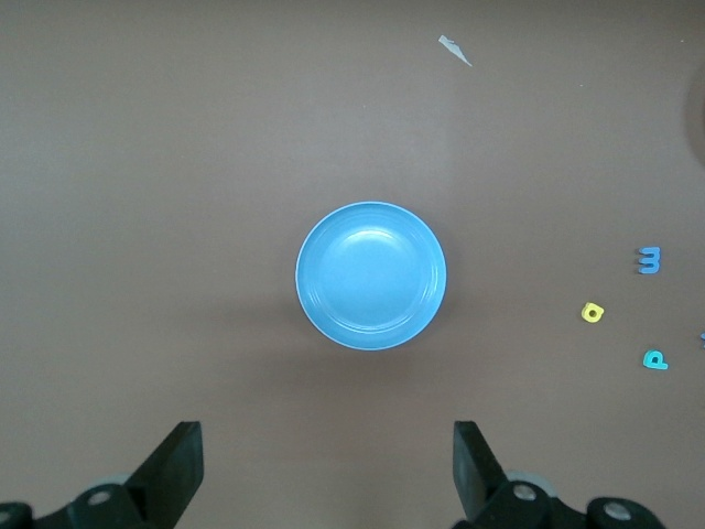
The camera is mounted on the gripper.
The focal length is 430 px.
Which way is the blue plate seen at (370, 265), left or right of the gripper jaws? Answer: Right.
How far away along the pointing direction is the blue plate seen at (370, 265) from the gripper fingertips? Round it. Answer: 16 in.
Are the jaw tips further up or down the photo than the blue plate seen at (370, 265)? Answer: Down.
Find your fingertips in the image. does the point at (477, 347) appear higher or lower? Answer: Higher.
